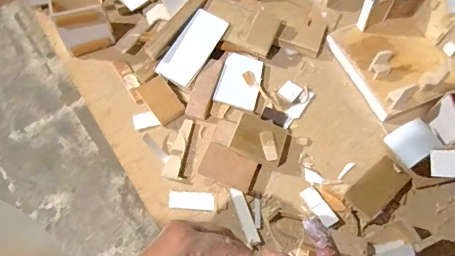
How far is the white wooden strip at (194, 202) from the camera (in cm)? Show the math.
Edges: (168, 199), (215, 202)
Actual size ≈ 6.6 cm
Apparent size = √((215 - 168)² + (202 - 199)²) = 47 px
Focal length ≈ 360 px
Depth = focal length × actual size / apparent size = 360 × 6.6 / 47 = 50.6 cm
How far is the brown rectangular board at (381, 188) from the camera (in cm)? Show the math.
Edges: (354, 209), (400, 169)
Actual size ≈ 8.4 cm
Apparent size = √((400 - 354)² + (209 - 169)²) = 61 px
Depth = focal length × actual size / apparent size = 360 × 8.4 / 61 = 49.6 cm
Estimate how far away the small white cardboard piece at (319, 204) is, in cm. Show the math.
Edges: (304, 189), (334, 225)
Actual size ≈ 6.4 cm
Apparent size = √((334 - 304)² + (225 - 189)²) = 47 px
Depth = focal length × actual size / apparent size = 360 × 6.4 / 47 = 49.0 cm
